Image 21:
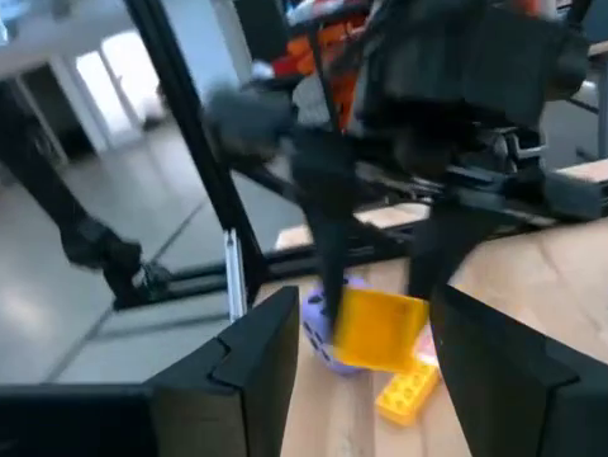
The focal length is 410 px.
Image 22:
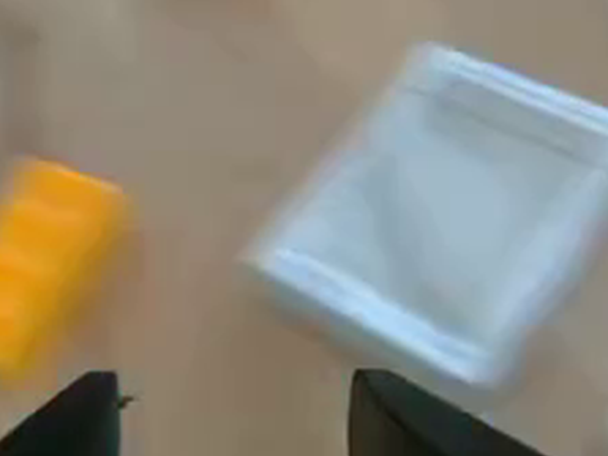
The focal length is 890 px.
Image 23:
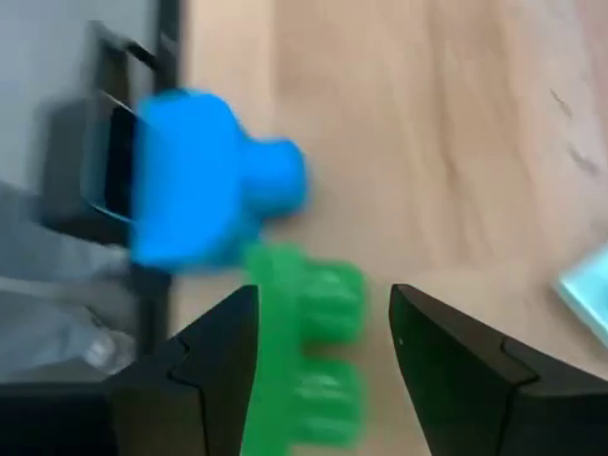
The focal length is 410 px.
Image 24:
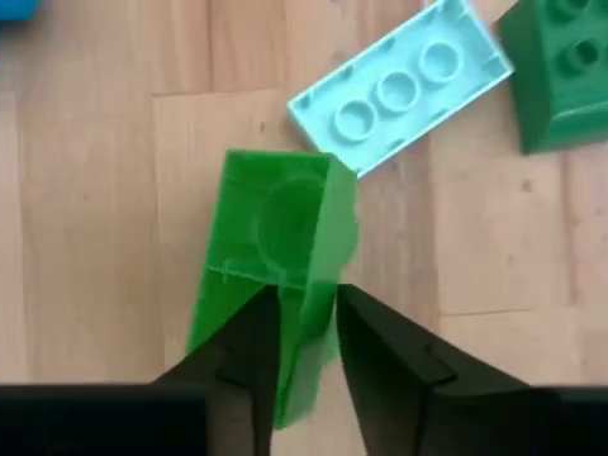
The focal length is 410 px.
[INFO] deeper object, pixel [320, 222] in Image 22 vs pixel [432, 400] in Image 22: Pixel [320, 222] in Image 22
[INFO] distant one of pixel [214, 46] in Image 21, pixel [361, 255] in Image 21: Pixel [214, 46] in Image 21
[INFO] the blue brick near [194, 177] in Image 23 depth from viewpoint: 13.9 cm
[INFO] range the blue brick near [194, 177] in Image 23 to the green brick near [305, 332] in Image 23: 6.4 cm
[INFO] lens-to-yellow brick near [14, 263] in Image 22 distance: 23.9 cm
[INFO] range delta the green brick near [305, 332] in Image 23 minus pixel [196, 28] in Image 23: -7.0 cm
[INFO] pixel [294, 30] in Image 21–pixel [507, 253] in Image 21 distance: 215.8 cm
